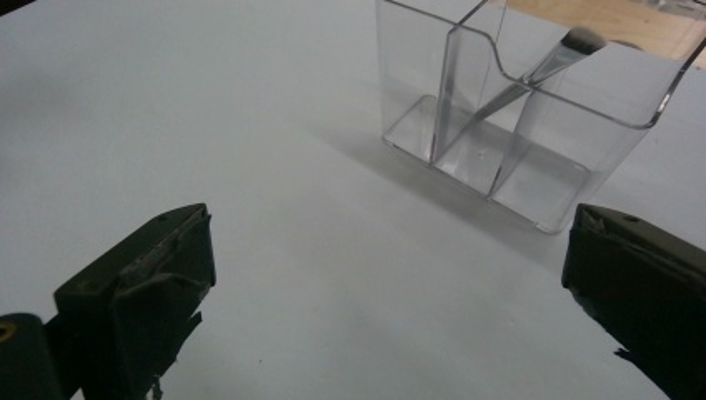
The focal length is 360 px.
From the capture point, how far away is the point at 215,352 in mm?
187

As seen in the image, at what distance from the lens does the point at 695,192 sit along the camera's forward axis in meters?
0.211

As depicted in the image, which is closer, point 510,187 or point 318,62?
point 510,187

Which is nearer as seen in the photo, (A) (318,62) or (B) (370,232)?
(B) (370,232)

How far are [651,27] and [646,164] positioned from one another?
0.614 feet

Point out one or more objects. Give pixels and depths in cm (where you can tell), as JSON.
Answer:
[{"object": "thin brush", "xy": [540, 67]}, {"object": "organiser", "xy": [515, 117], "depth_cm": 16.1}]

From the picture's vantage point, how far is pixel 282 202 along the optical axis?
23.3 cm

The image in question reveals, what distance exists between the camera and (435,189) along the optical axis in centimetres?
22.8

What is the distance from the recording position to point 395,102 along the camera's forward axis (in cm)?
21.4

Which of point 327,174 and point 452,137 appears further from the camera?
point 327,174

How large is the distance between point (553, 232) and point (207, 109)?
10.28 inches

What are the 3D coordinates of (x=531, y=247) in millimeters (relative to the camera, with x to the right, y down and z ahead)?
(100, 27, 201)

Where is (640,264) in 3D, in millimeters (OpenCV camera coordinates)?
(55, 12, 68)

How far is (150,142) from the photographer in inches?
10.80

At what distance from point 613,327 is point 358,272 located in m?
0.138

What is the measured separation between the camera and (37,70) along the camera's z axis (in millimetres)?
338

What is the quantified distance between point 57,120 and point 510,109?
34.3 centimetres

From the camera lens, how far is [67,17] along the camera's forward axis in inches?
15.18
